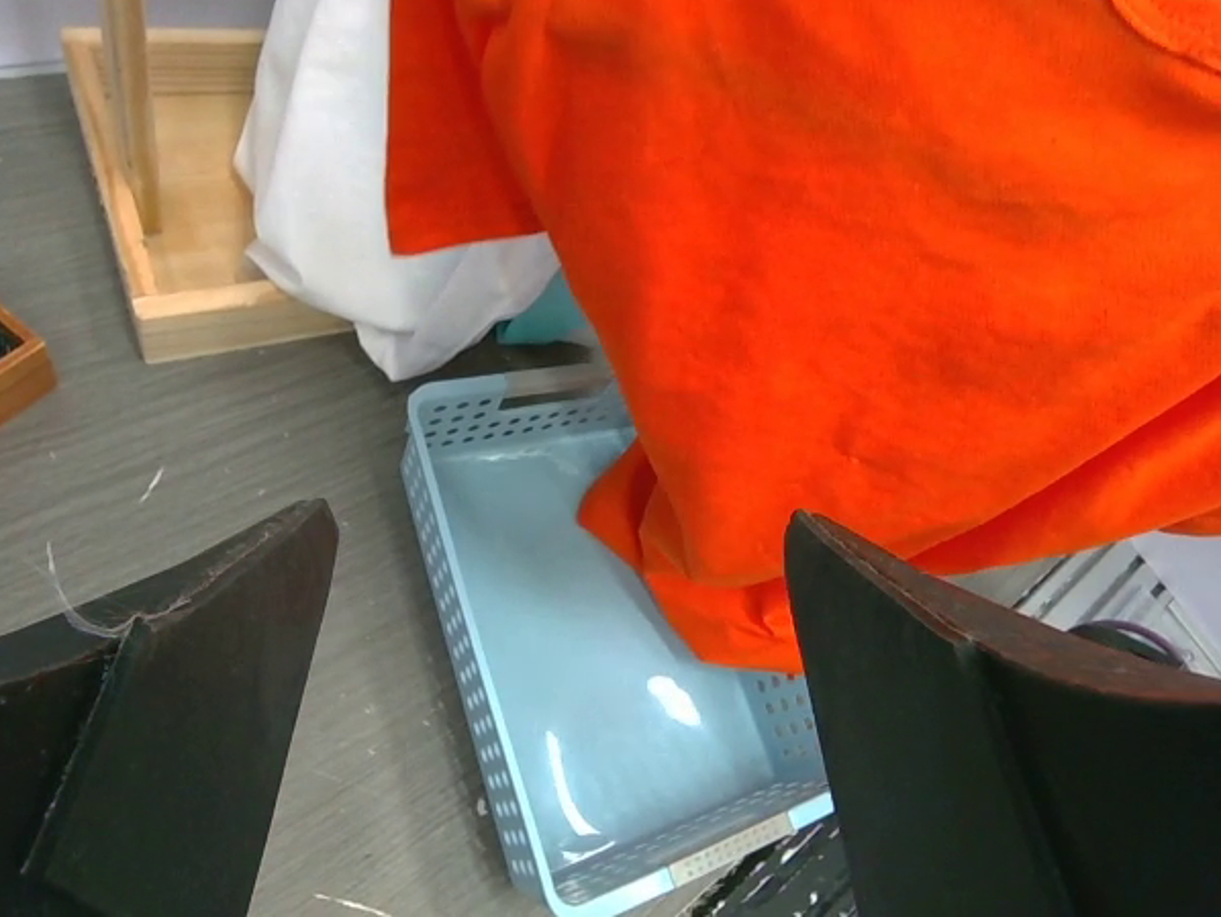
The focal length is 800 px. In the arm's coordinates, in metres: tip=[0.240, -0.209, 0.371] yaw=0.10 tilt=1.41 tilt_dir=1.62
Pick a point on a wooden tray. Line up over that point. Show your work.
Wooden tray: at (199, 299)
Going straight down, the gripper lands at: (342, 762)
Error right in the picture ~ -0.127 m
Error up in the picture ~ 0.245 m
Picture right, in the arm's axes = (cos(yaw), sin(yaw)) = (cos(0.10), sin(0.10)) = (0.995, 0.100)
Picture up, in the arm's axes = (-sin(yaw), cos(yaw)) = (-0.100, 0.995)
Move = error right * picture right + error up * picture up = -0.127 * (0.995, 0.100) + 0.245 * (-0.100, 0.995) = (-0.151, 0.231) m
New position = tip + move = (0.240, -0.209) + (-0.151, 0.231) = (0.089, 0.022) m
Length of the move = sqrt((-0.151)**2 + 0.231**2) = 0.276 m
Lined up to begin with (within 0.02 m)? 0.276 >= 0.02, so no
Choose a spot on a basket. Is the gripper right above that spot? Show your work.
Basket: at (640, 764)
Going straight down, the gripper lands at: (342, 762)
Error right in the picture ~ 0.181 m
Error up in the picture ~ 0.008 m
Picture right, in the arm's axes = (cos(yaw), sin(yaw)) = (cos(0.10), sin(0.10)) = (0.995, 0.100)
Picture up, in the arm's axes = (-sin(yaw), cos(yaw)) = (-0.100, 0.995)
Move = error right * picture right + error up * picture up = 0.181 * (0.995, 0.100) + 0.008 * (-0.100, 0.995) = (0.179, 0.026) m
New position = tip + move = (0.240, -0.209) + (0.179, 0.026) = (0.419, -0.183) m
Length of the move = sqrt(0.179**2 + 0.026**2) = 0.181 m
Lined up (within 0.02 m)? 0.181 >= 0.02, so no
